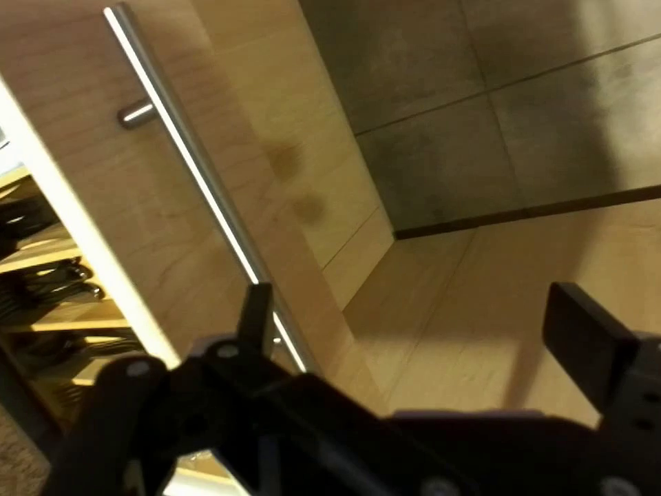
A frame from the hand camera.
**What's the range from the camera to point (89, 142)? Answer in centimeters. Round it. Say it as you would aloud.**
twenty-two centimetres

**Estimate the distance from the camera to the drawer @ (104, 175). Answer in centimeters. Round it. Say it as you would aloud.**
twenty-two centimetres

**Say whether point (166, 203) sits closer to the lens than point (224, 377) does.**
no

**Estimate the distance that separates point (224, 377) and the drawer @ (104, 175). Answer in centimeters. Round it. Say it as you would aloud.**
fifteen centimetres

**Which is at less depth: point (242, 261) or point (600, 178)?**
point (242, 261)

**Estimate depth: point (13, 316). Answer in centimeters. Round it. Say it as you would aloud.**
forty-seven centimetres

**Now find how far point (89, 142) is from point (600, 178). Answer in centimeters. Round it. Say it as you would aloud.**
eighty-seven centimetres

